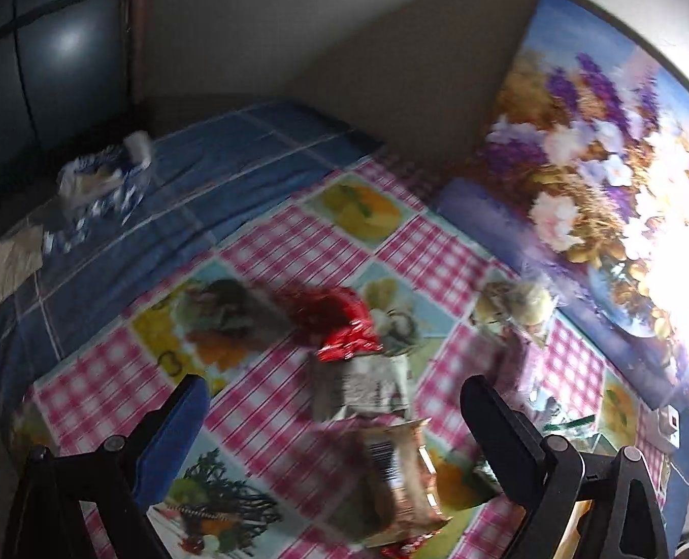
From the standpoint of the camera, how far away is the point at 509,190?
0.362 metres

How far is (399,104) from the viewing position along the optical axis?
490 mm

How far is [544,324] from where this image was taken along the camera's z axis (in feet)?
1.040

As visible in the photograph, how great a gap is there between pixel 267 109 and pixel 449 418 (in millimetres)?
622

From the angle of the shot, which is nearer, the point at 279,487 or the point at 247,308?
the point at 279,487

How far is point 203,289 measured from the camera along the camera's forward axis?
0.944ft

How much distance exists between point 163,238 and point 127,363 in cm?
15.5

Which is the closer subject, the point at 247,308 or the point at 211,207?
the point at 247,308

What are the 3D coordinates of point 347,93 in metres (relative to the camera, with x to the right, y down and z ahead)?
(0.008, -0.366, 0.534)

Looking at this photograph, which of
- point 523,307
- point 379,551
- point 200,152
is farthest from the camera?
point 200,152

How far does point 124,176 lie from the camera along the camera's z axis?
0.316 m

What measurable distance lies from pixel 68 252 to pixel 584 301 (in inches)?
27.02

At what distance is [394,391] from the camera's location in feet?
0.801

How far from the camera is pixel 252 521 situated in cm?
17.3

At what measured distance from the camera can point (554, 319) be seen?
0.361 m

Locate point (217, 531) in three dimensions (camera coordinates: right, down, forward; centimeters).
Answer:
(-9.3, 18.7, 16.0)

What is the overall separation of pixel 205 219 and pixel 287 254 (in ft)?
0.379

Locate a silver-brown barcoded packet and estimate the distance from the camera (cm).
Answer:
(395,480), 18.5 cm

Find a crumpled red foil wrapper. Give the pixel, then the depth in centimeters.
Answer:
(339, 320), 24.9 centimeters
